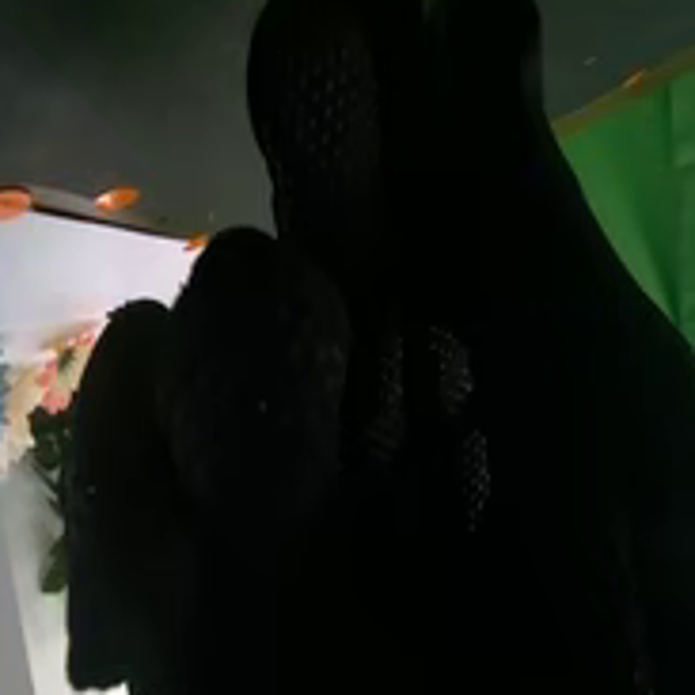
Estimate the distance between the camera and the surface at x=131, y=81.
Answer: around 9.1 centimetres
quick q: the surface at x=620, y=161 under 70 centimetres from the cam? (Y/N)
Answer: N
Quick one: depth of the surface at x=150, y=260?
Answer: around 20.1 centimetres
